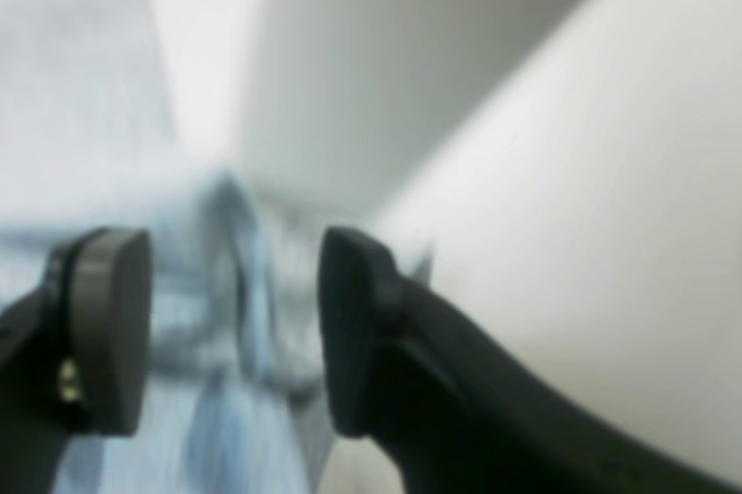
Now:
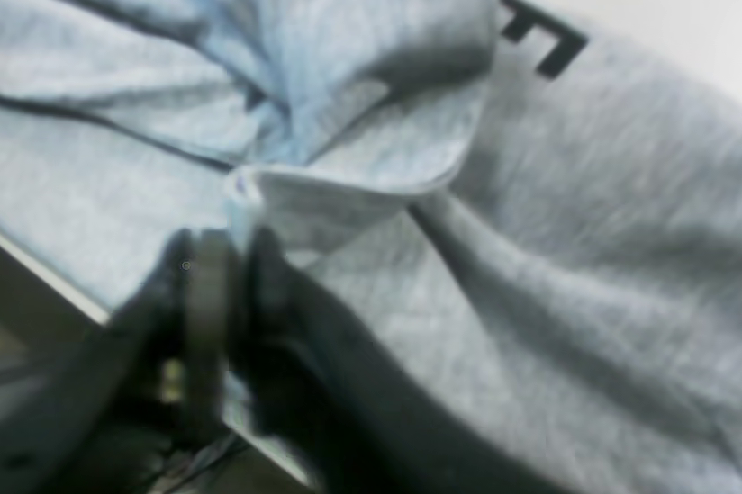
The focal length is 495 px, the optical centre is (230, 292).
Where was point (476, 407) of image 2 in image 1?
out of view
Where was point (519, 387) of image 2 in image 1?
hidden
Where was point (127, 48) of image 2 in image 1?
out of view
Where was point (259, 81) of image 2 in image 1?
out of view
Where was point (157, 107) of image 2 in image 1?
out of view
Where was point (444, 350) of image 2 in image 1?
out of view
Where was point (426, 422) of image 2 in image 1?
on the gripper
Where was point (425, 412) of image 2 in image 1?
on the gripper
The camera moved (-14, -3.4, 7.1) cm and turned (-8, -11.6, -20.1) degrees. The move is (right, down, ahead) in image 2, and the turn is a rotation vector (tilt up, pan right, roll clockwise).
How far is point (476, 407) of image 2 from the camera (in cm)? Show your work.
Same point in image 1: out of view, so can't triangulate
Depth ~ 14.7 cm
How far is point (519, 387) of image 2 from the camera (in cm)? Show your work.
Same point in image 1: hidden, so can't triangulate
Depth ~ 14.8 cm
